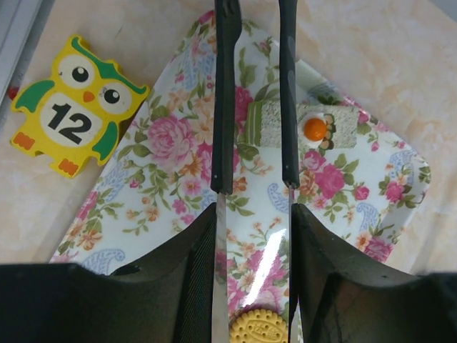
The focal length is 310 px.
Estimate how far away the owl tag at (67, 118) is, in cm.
17.3
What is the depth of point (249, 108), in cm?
20.2
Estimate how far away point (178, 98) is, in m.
0.19
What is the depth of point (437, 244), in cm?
28.1
